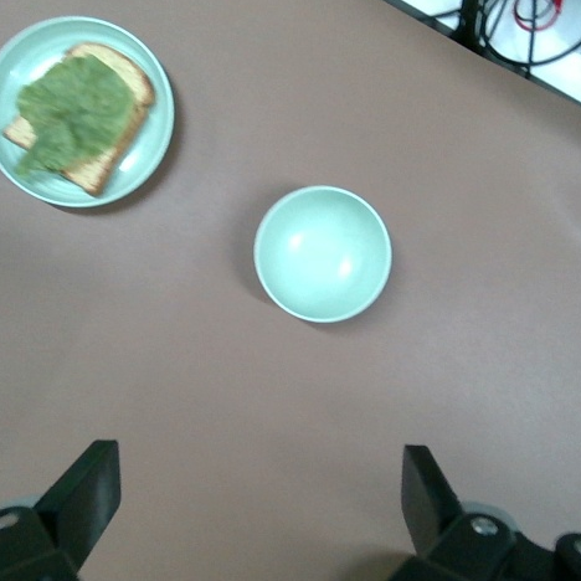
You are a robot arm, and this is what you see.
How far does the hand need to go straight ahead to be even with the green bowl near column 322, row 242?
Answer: 14 inches.
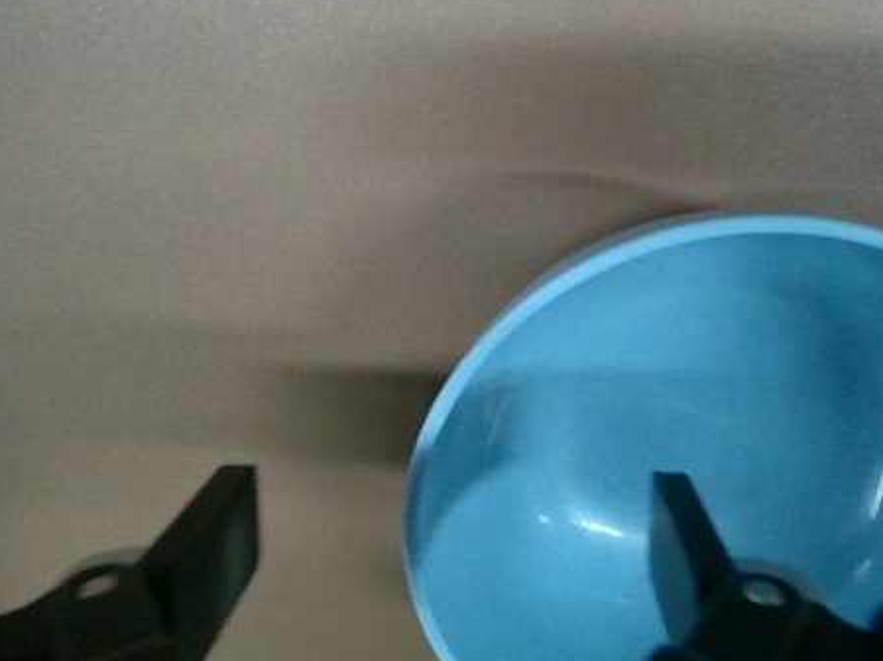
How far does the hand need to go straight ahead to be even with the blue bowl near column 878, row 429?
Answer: 1 inch.
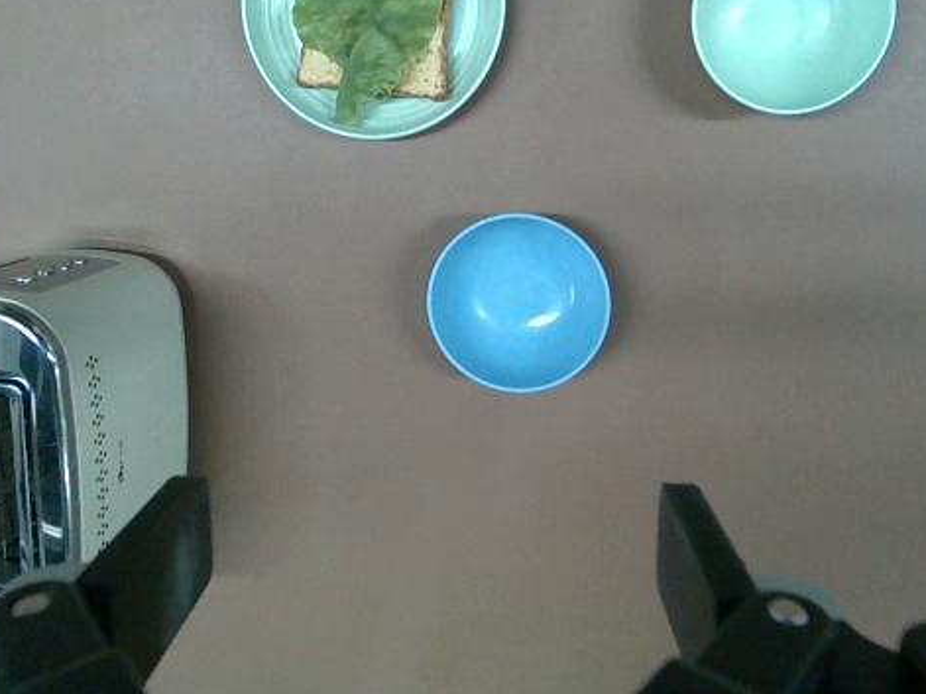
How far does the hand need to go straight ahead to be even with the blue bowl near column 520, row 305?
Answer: 18 inches.
